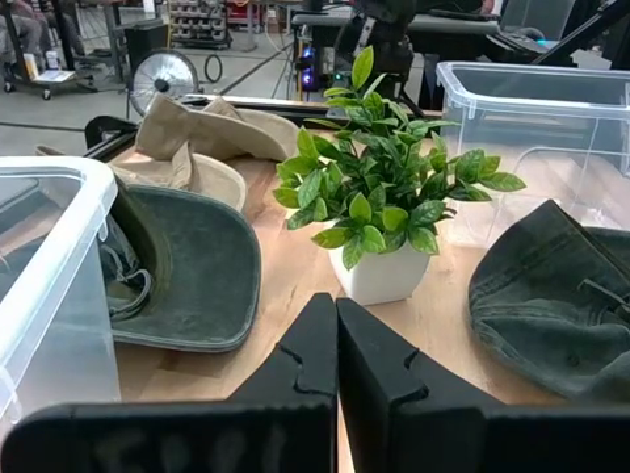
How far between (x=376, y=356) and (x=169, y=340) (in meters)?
0.234

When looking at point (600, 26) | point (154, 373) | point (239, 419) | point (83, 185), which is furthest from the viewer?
point (600, 26)

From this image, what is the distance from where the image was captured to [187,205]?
0.337m

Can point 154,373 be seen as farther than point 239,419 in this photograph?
Yes

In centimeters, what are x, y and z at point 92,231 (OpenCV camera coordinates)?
(-8.9, -0.2, 16.6)

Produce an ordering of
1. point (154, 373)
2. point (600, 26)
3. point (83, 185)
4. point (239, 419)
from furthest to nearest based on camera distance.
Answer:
point (600, 26), point (154, 373), point (83, 185), point (239, 419)

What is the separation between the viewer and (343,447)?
211 millimetres

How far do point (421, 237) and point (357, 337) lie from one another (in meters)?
0.219

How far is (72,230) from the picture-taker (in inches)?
6.14

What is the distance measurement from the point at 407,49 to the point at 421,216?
485mm

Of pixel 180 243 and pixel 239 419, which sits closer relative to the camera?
pixel 239 419

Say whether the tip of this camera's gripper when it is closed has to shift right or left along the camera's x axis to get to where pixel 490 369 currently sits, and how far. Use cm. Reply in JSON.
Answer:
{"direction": "right", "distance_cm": 11.6}

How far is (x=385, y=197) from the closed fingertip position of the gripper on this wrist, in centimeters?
18.6

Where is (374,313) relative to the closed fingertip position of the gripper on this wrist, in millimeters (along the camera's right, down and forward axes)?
(42, 42, 236)

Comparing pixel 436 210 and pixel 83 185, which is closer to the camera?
pixel 83 185

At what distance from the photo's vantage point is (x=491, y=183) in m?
0.314

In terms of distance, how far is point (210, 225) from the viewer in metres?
0.331

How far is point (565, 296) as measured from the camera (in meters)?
0.332

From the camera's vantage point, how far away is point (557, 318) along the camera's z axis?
1.019 feet

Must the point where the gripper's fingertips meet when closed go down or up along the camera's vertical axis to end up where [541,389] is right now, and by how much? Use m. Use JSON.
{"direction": "down", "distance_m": 0.082}

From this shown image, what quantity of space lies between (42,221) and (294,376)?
204 mm

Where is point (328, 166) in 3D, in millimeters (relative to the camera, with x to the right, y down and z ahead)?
(9, -48, 295)

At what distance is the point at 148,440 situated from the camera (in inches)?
1.40

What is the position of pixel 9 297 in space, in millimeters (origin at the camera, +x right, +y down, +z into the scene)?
(-93, 19, 125)

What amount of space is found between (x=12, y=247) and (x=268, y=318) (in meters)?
0.180

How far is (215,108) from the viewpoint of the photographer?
566mm

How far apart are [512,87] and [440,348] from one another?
1.141ft
